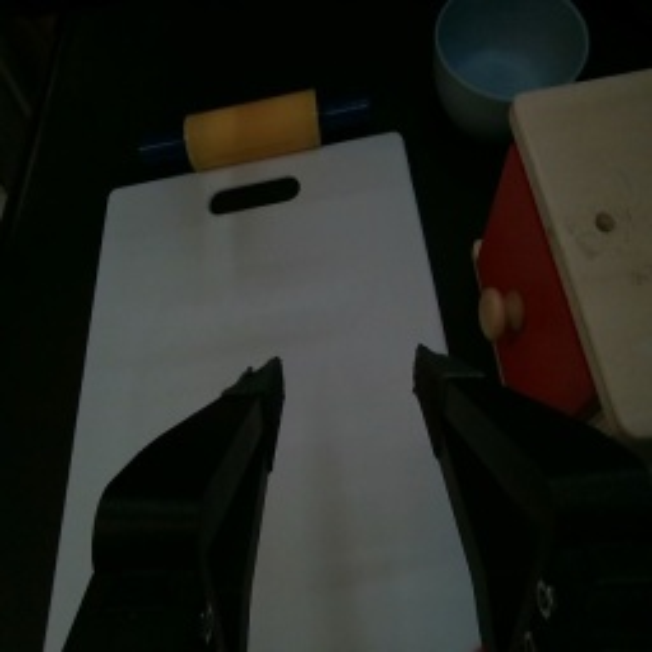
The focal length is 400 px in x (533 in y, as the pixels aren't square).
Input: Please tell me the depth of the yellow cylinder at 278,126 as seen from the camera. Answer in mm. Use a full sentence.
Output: The range from the camera to the yellow cylinder at 278,126 is 325mm.
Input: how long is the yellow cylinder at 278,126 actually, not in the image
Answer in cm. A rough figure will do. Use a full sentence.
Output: Physically, the yellow cylinder at 278,126 is about 11cm in length.
